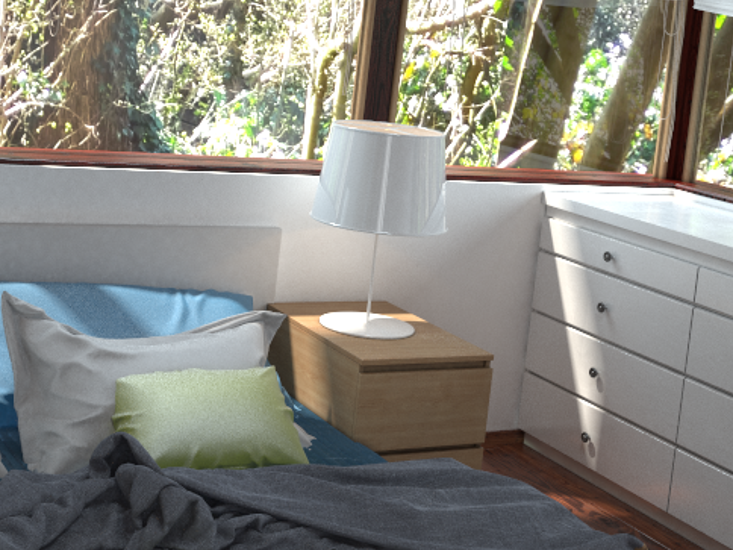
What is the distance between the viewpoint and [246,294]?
13.2ft

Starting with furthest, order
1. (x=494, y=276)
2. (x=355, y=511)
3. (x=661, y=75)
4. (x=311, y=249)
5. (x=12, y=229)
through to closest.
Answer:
1. (x=661, y=75)
2. (x=494, y=276)
3. (x=311, y=249)
4. (x=12, y=229)
5. (x=355, y=511)

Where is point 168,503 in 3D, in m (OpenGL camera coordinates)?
(-0.37, -0.42, -2.55)

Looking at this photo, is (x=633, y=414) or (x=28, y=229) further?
(x=633, y=414)

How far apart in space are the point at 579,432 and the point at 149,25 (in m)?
1.90

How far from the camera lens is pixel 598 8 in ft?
15.3

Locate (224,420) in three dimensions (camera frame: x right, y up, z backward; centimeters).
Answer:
(-33, -34, -318)

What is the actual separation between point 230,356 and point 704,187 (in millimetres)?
2191

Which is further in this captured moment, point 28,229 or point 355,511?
point 28,229

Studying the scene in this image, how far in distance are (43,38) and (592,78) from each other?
201 centimetres

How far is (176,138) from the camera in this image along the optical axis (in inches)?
157

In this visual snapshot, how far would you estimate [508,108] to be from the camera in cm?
457

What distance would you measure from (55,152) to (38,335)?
0.75 metres

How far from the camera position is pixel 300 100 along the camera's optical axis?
4.16m

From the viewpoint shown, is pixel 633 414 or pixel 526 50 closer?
pixel 633 414

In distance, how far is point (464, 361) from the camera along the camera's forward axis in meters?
3.74

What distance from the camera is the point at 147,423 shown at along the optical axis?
312cm

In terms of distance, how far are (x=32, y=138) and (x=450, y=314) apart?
4.97 ft

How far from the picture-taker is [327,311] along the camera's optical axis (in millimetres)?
4063

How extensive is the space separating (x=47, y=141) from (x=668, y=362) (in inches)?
76.6

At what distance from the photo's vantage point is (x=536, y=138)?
4.66 meters

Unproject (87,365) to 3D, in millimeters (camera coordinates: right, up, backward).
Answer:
(-670, -213, -3217)

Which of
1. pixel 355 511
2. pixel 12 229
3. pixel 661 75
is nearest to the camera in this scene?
pixel 355 511
